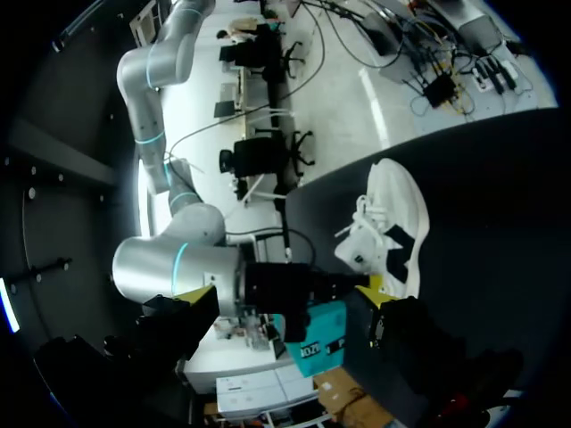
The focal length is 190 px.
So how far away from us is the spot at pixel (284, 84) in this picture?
Around 269.9 cm.

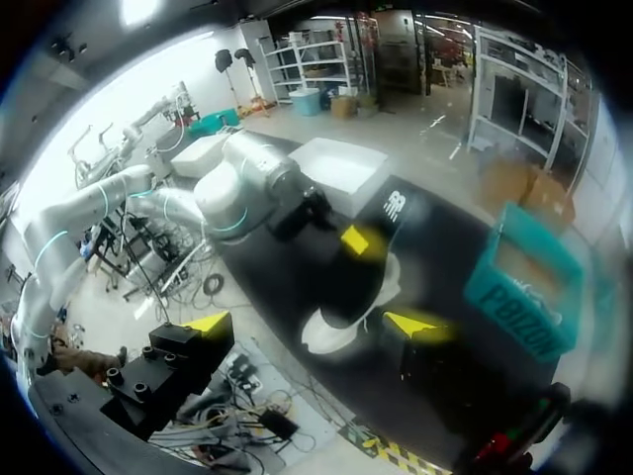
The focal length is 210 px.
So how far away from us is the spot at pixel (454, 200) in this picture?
Around 161.2 cm.

